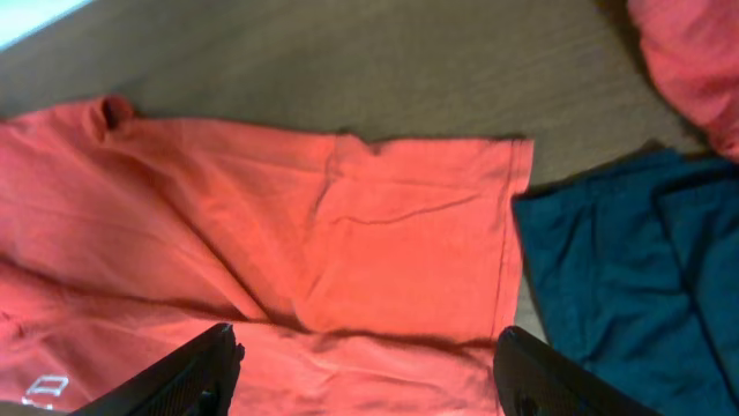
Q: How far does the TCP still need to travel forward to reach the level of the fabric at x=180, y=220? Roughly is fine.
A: 0.26m.
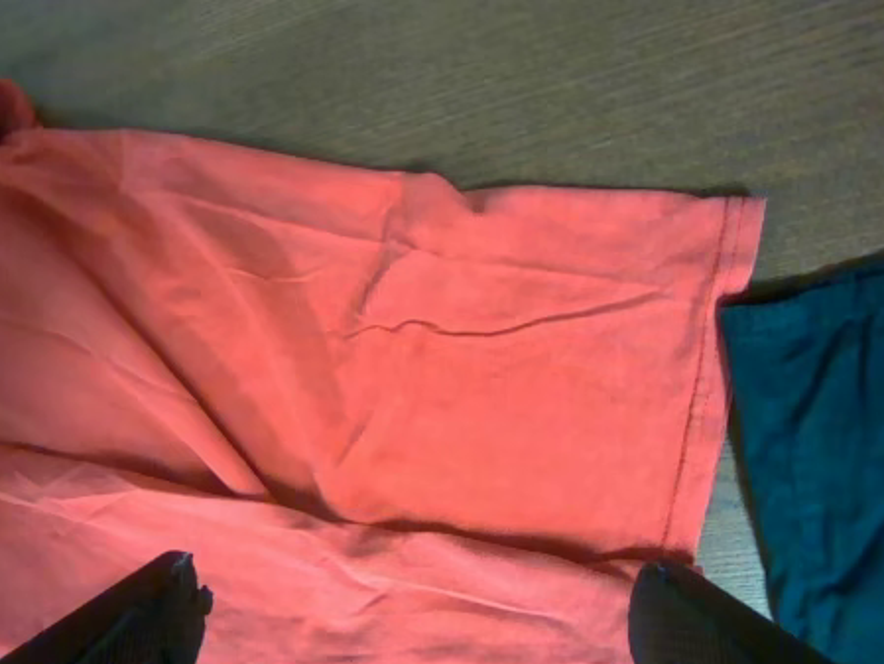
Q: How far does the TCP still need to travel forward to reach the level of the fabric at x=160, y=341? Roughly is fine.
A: 0.25m.
